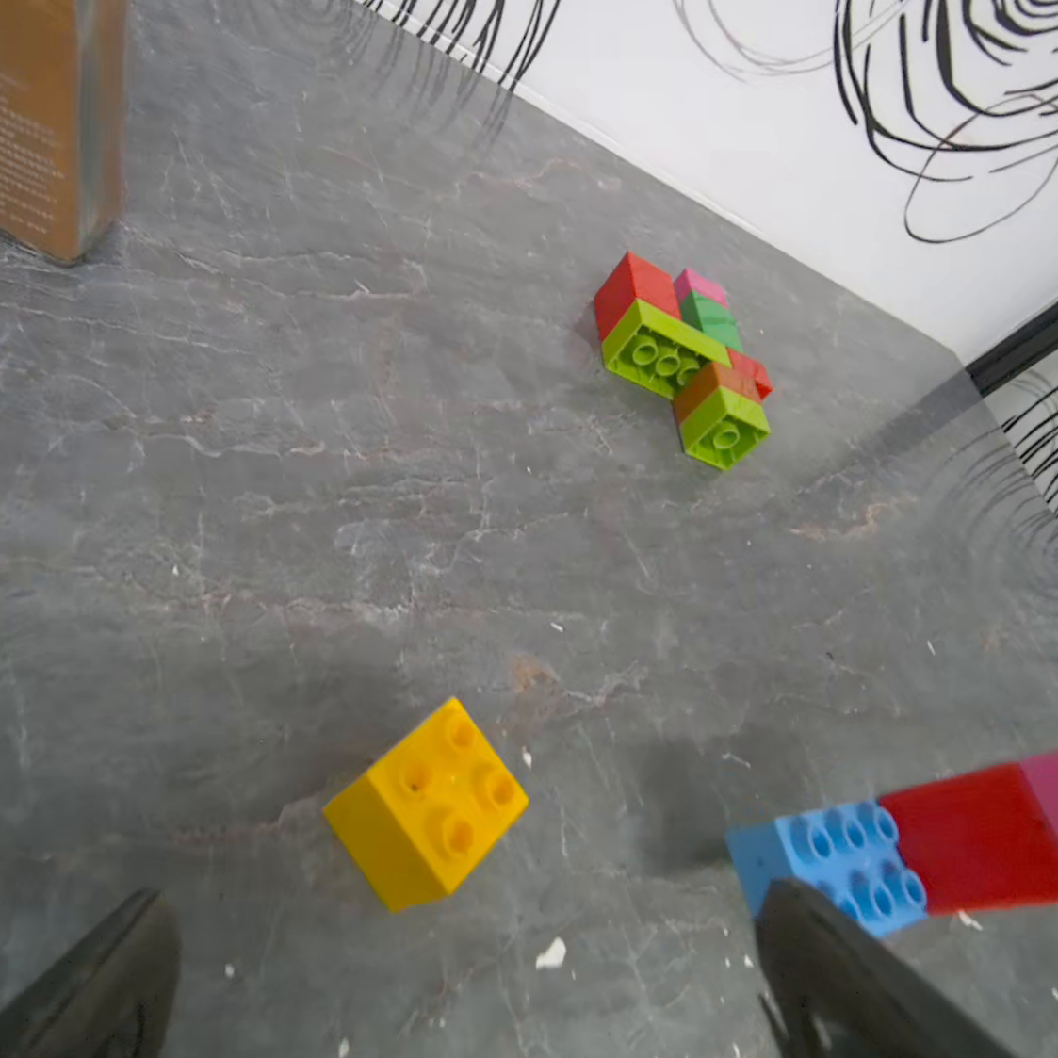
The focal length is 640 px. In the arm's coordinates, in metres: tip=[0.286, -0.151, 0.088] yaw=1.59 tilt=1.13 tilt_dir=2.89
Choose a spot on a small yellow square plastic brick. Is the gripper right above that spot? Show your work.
Small yellow square plastic brick: pixel (425, 803)
Where the gripper would land: (293, 966)
Error right in the image ~ 0.015 m
Error up in the image ~ 0.029 m
Image right, in the arm's axes = (cos(yaw), sin(yaw)) = (cos(1.59), sin(1.59)) = (-0.019, 1.000)
Image up, in the arm's axes = (-sin(yaw), cos(yaw)) = (-1.000, -0.019)
Move = error right * image right + error up * image up = 0.015 * (-0.019, 1.000) + 0.029 * (-1.000, -0.019) = (-0.029, 0.014) m
New position = tip + move = (0.286, -0.151) + (-0.029, 0.014) = (0.257, -0.137) m
Distance to move = sqrt((-0.029)**2 + 0.014**2) = 0.032 m
Lined up (within 0.02 m)? 0.032 >= 0.02, so no
